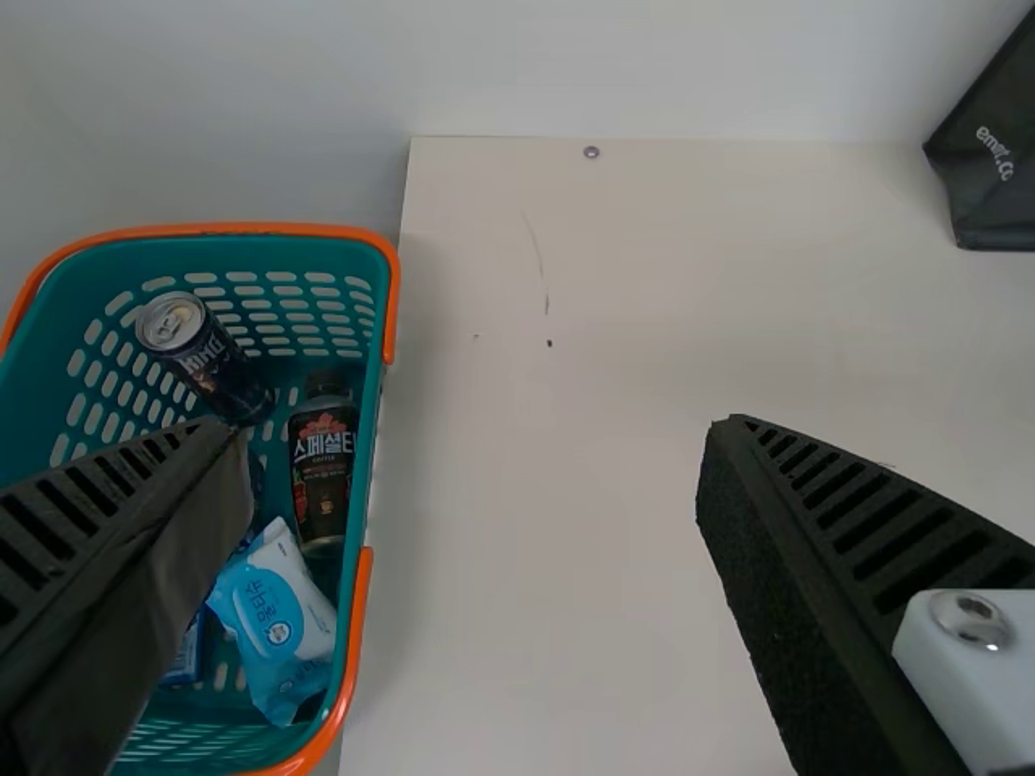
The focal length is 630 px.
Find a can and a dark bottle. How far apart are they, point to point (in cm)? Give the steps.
Can: pixel (207, 359), depth ~ 50.6 cm
Dark bottle: pixel (324, 461), depth ~ 52.6 cm
Gap in the image plane ~ 12.2 cm
Depth gap = 52.6 - 50.6 = 2.0 cm
Total distance = sqrt(gap in the image plane**2 + depth gap**2) = sqrt(12.2**2 + 2.0**2) = 12.4 cm
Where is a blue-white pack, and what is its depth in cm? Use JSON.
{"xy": [280, 619], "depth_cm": 48.2}
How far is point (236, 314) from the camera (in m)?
0.570
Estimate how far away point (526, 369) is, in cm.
48.7
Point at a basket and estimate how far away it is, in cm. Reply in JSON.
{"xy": [348, 556], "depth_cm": 36.1}
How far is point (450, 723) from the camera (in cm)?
38.1
